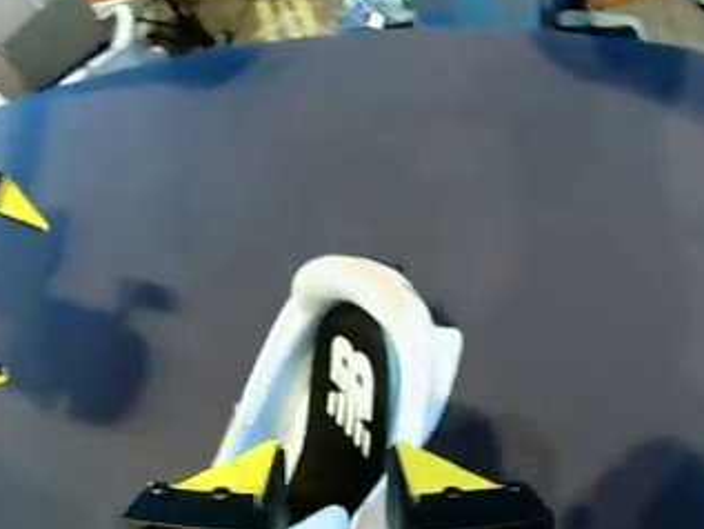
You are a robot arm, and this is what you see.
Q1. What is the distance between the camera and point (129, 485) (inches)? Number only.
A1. 12.1

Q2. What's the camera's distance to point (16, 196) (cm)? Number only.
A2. 20.4

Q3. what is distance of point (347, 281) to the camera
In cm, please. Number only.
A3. 20.1

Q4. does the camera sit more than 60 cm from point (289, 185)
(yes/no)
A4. No.

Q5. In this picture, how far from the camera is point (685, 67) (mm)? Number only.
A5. 324

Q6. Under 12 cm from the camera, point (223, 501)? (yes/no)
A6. Yes.

